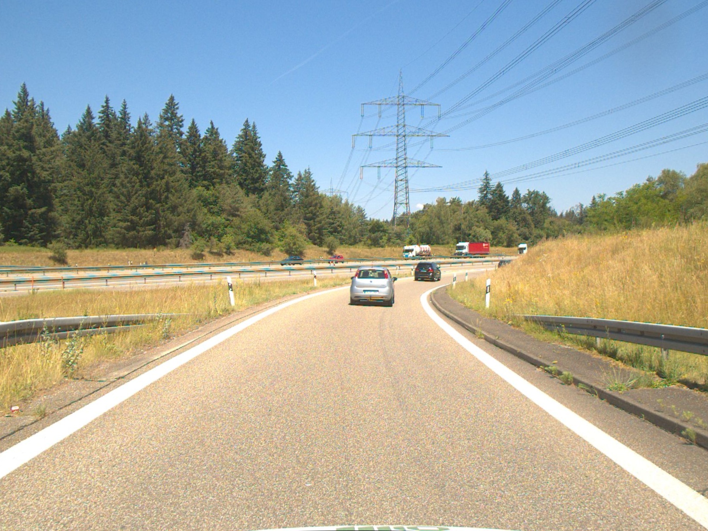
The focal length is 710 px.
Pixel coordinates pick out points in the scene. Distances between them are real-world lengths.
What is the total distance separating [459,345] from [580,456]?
850 centimetres

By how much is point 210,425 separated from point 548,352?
7.30 meters

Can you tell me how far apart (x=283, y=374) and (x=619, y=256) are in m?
16.5

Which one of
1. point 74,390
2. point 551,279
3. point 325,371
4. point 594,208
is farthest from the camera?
point 594,208

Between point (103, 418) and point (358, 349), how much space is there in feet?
22.4

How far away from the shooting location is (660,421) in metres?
7.37

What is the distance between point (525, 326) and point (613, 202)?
4316 cm

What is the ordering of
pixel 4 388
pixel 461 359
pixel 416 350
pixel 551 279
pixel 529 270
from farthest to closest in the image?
pixel 529 270
pixel 551 279
pixel 416 350
pixel 461 359
pixel 4 388

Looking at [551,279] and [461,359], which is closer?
[461,359]

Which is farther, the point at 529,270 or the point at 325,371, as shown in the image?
the point at 529,270

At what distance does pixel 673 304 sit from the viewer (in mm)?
14606

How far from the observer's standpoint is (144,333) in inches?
530

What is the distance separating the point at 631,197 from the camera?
5129 cm

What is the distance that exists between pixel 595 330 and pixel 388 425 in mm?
6374

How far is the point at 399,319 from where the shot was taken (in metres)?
21.0

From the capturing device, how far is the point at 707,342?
8.64 m

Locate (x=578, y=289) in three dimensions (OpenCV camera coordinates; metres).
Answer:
(6.83, 0.70, 21.73)

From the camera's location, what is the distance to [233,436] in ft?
21.2

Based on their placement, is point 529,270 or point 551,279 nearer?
point 551,279

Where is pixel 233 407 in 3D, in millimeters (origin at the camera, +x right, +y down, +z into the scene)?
(-1311, 1472, 7787)

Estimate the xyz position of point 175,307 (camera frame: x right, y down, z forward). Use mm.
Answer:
(-3735, 834, 14948)

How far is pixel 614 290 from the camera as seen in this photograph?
1742 cm

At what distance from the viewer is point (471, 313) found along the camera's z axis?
22333 mm
